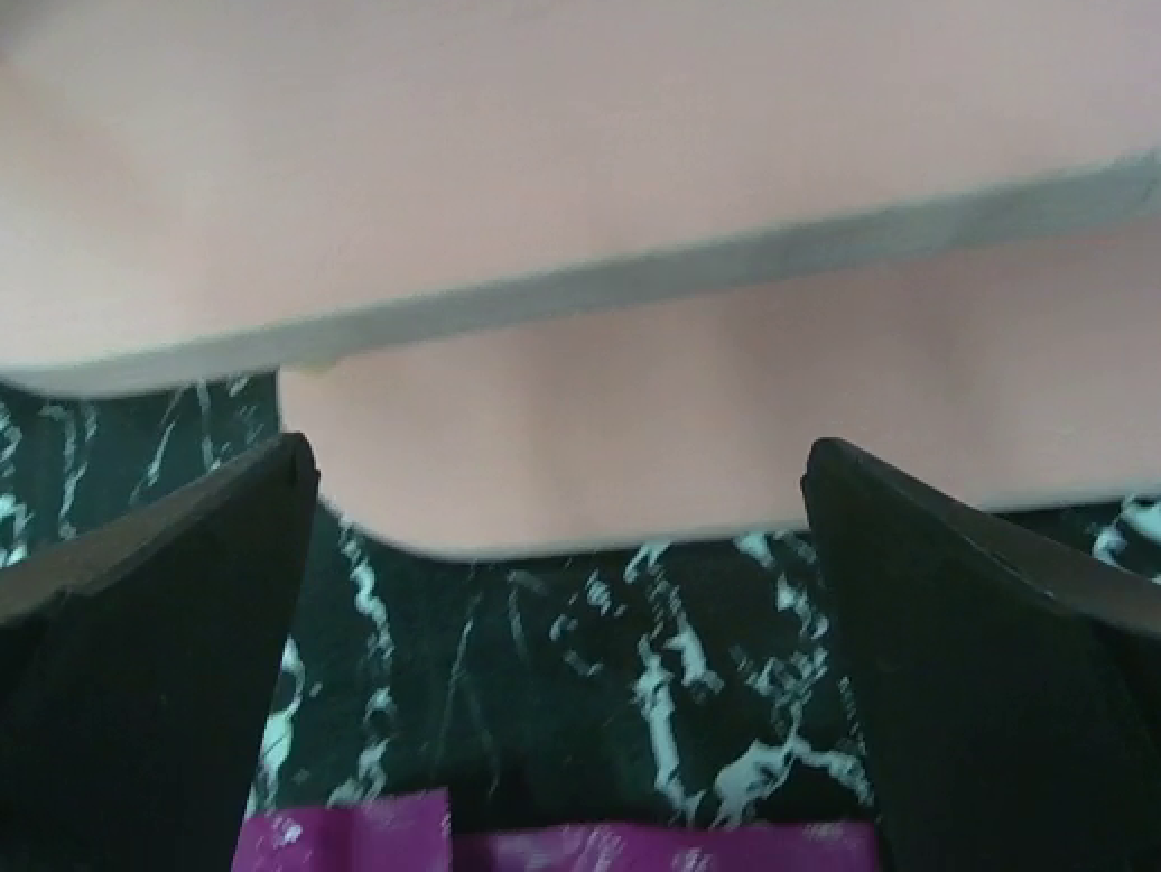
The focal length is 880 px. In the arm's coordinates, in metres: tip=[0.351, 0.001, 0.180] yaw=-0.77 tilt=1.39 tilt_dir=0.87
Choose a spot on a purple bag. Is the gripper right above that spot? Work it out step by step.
Purple bag: pixel (404, 832)
Spot straight below the gripper: (724, 637)
Gap right in the image ≈ -0.075 m
Gap up in the image ≈ -0.056 m
Image right, in the arm's axes = (cos(yaw), sin(yaw)) = (cos(-0.77), sin(-0.77)) = (0.718, -0.696)
Image up, in the arm's axes = (-sin(yaw), cos(yaw)) = (0.696, 0.718)
Move = gap right × image right + gap up × image up = -0.075 × (0.718, -0.696) + (-0.056) × (0.696, 0.718) = (-0.093, 0.012) m
Goal = tip + move = (0.351, 0.001) + (-0.093, 0.012) = (0.258, 0.013) m
Distance to move = √((-0.093)² + 0.012²) = 0.094 m
Lined up (within 0.02 m)? 0.094 ≥ 0.02, so no
